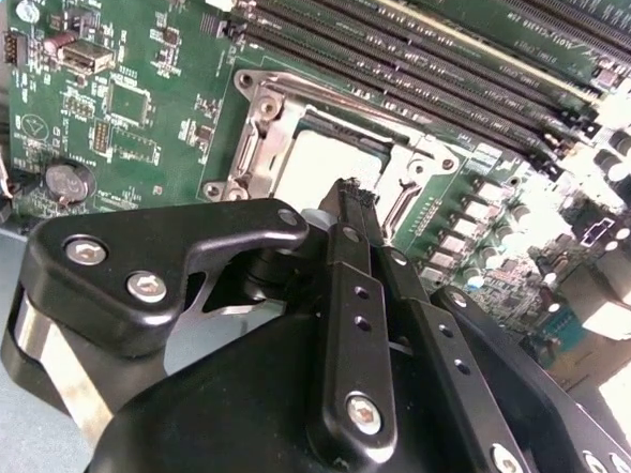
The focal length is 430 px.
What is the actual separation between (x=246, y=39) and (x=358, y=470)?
0.15m

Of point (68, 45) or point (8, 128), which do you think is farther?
point (8, 128)

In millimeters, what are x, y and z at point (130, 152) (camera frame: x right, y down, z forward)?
(-86, -39, 196)

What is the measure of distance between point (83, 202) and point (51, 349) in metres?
0.16

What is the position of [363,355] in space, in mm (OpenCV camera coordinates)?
(8, 21, 75)

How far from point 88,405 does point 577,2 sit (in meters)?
0.19

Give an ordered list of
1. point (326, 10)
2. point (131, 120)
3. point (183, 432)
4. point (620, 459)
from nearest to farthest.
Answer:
point (183, 432) < point (620, 459) < point (326, 10) < point (131, 120)

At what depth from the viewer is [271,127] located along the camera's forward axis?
0.18 metres

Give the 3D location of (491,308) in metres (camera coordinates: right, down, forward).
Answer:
(0.097, 0.040, 0.234)

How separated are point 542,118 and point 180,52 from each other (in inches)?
5.87

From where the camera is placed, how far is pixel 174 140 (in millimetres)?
191

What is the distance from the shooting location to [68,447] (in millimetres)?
157

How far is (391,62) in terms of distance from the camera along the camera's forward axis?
161 mm

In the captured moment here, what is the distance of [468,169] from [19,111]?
20.3 cm

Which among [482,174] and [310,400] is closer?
[310,400]

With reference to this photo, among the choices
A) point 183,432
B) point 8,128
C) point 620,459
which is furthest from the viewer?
point 8,128

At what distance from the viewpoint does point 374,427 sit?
63mm

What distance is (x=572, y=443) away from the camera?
80 mm

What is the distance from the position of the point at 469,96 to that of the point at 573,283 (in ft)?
0.38

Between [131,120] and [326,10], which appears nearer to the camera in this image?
[326,10]

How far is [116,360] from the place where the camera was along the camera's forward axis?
69 mm

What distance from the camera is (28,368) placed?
0.257 feet

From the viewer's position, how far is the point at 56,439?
0.516 ft
